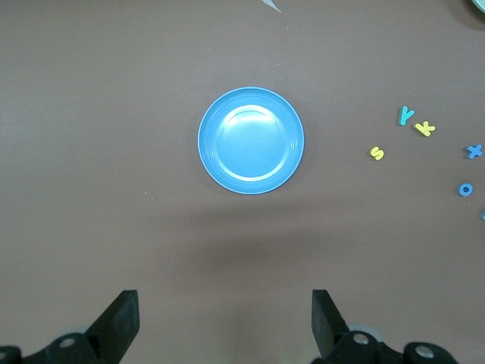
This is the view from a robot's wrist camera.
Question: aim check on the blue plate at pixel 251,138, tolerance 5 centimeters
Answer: no

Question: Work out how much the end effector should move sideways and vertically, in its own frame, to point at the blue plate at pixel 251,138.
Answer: right 2.3 centimeters, up 11.6 centimeters

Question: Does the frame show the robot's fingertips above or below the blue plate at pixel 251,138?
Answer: below

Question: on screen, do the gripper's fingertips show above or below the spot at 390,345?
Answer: above

